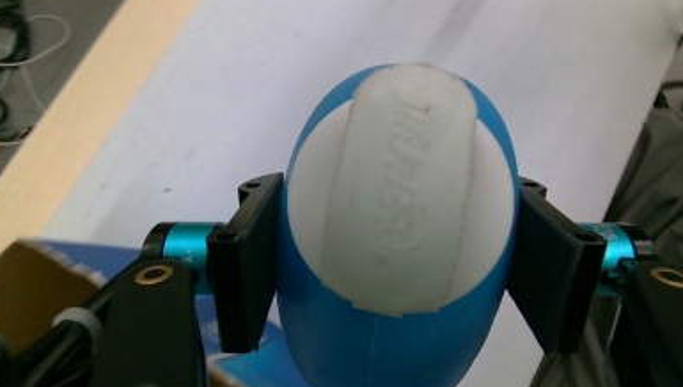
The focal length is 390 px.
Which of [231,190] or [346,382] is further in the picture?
[231,190]

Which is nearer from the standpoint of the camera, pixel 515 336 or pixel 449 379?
pixel 449 379

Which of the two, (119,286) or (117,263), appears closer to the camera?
(119,286)

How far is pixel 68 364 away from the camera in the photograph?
0.062 metres

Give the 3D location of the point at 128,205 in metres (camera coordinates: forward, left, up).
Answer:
(0.406, 0.221, -0.012)

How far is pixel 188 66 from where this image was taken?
43.2cm

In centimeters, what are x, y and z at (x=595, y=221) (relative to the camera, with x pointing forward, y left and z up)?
(38.9, -26.4, -2.9)

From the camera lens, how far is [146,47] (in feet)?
1.485

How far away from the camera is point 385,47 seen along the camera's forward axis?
429 millimetres

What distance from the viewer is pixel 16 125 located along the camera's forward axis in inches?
45.93

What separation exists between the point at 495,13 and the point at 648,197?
10.67 inches

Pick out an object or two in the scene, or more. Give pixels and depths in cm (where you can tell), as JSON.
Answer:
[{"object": "white cap", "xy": [401, 189]}, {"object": "blue bottle", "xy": [368, 357], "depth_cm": 8.4}]

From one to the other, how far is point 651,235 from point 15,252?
56.7 centimetres

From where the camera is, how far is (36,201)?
1.390ft

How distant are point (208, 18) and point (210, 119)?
0.122 meters

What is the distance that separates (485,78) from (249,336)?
412mm

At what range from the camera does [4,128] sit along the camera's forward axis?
1164mm

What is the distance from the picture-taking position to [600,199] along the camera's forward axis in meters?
0.393
